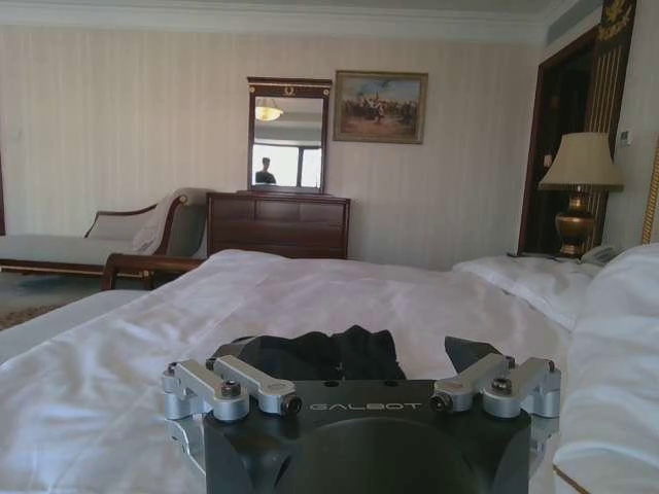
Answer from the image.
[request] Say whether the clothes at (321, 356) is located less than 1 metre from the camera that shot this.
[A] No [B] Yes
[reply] B
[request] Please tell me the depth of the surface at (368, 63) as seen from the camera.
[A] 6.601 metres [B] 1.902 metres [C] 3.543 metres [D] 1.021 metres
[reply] C
